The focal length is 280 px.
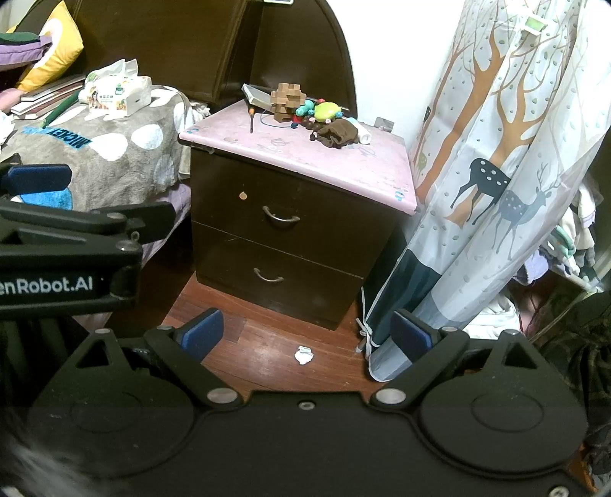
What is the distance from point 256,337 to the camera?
0.75 metres

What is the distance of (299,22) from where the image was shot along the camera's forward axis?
586mm

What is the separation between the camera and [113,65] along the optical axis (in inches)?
15.81

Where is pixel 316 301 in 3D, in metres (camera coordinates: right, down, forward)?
(0.023, 0.138, 0.735)

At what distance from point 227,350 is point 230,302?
0.15 m

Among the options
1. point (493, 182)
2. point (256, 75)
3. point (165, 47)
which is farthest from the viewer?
point (256, 75)

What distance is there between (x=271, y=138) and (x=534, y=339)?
90.0 centimetres

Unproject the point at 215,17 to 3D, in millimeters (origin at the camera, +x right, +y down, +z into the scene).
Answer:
(-231, -579, 505)

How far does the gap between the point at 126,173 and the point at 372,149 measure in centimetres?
53.1

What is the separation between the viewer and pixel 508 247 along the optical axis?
1.118 ft

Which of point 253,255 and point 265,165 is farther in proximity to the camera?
point 253,255

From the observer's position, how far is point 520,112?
294 mm

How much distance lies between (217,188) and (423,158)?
0.42 meters

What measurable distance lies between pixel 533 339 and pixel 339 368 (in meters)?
0.60

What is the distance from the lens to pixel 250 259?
68.2 centimetres

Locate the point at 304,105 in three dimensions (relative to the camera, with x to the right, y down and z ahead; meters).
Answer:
(-0.008, -0.347, 0.629)

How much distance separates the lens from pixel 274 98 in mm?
607

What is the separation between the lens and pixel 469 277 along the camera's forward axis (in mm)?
406

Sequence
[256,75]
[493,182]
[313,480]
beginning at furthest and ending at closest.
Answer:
1. [256,75]
2. [493,182]
3. [313,480]

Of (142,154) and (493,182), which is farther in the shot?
(142,154)

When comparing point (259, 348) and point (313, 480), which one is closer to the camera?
point (313, 480)

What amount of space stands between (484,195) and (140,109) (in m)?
0.70

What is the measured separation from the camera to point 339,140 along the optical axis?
0.56m
